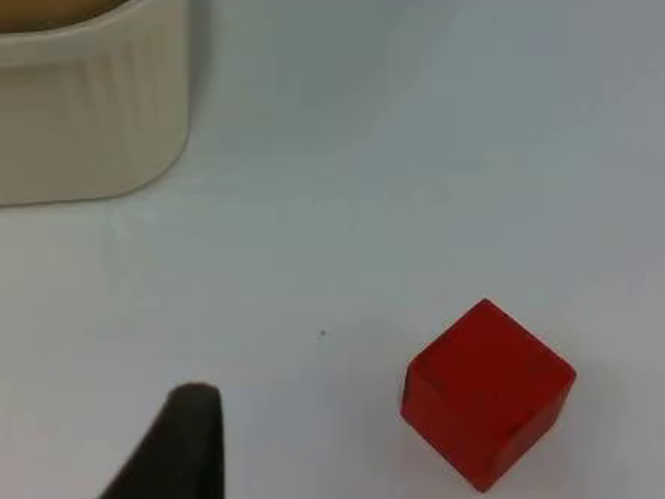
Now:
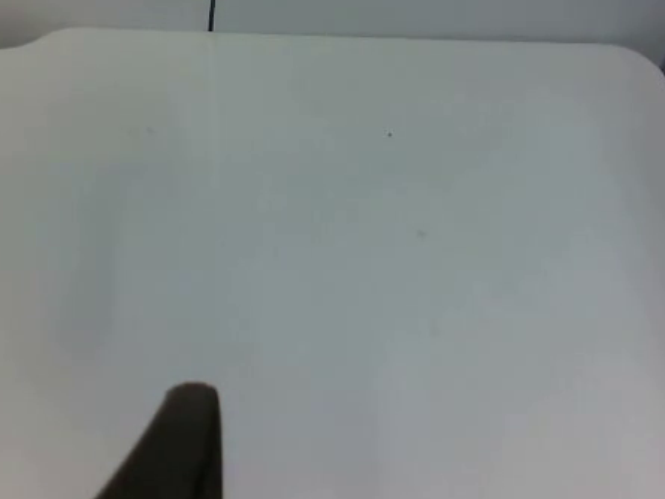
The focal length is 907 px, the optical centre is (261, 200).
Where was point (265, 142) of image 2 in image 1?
out of view
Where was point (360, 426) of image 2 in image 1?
[642, 177]
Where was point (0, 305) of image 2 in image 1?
[280, 68]
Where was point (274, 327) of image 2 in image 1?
[548, 93]
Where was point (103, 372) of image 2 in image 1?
[376, 122]
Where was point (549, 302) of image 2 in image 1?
out of view
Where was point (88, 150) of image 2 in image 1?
out of view
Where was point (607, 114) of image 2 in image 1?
out of view
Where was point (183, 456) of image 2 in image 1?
on the gripper
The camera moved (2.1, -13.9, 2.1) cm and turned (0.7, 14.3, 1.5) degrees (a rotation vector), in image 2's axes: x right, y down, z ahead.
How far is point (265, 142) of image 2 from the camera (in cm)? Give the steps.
In image 1: out of view, so can't triangulate
Estimated depth: about 66.4 cm
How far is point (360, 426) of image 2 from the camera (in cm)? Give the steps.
In image 1: (642, 177)
Lens distortion: small
Without the rotation = (642, 177) rotated by (-0.7, -14.3, -1.5) degrees = (396, 183)
Disparity in y = 183 - 426 = -243 px
Pixels from centre = 183 - 200 = -17 px
Depth = (focal length * move down - pixels from centre * move ahead) / disparity = (907 * (-13.9) - (-17) * 2.1) / (-243) = (-12607.3 - (-35.7)) / (-243) = -12571.6 / (-243) = 51.7 cm
